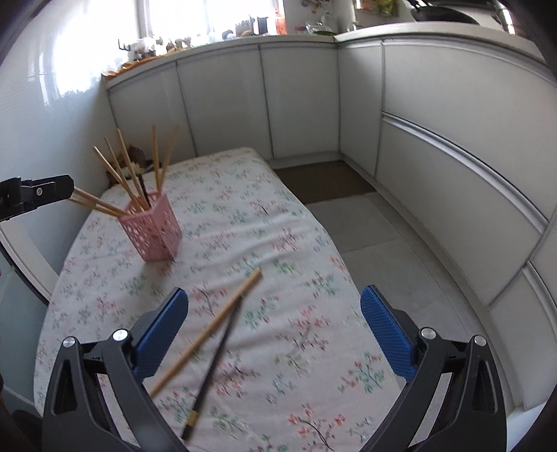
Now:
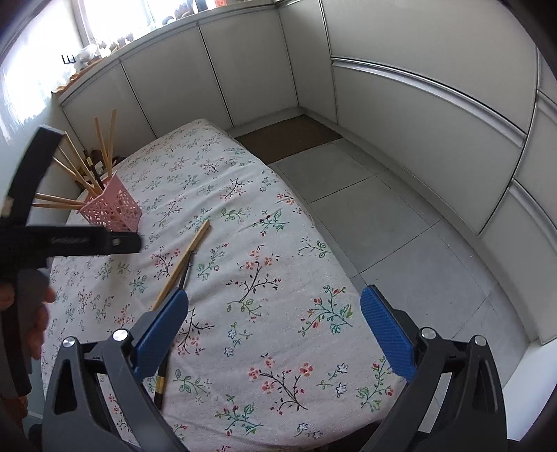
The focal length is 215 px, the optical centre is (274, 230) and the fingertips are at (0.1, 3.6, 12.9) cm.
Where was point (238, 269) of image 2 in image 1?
[289, 325]
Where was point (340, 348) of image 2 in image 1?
[369, 404]
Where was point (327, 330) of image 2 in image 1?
[362, 389]
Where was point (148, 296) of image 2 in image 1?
[185, 331]
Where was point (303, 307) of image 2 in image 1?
[345, 368]
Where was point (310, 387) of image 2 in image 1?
[340, 433]
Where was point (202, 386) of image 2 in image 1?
[238, 425]
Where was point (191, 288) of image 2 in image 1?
[237, 333]
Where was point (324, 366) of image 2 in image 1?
[354, 418]
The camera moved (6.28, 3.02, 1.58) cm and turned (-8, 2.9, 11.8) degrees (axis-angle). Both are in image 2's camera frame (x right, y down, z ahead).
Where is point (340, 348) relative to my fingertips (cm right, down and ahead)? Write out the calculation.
In image 1: (369, 404)
Lens distortion: too large to triangulate
Depth ≈ 15.4 cm
Right of the camera ≈ 5.5 cm
Down from the camera ≈ 9.9 cm
From the fingertips = (right, down, depth) − fingertips = (5.5, 9.9, 15.4) − (0.1, 3.6, 12.9) = (5.4, 6.3, 2.5) cm
Between the fingers? no
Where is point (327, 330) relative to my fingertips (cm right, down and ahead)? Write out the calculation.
In image 1: (362, 389)
Lens distortion: too large to triangulate
Depth ≈ 16.7 cm
Right of the camera ≈ 4.6 cm
Down from the camera ≈ 8.7 cm
From the fingertips = (right, down, depth) − fingertips = (4.6, 8.7, 16.7) − (0.1, 3.6, 12.9) = (4.5, 5.1, 3.8) cm
Between the fingers? no
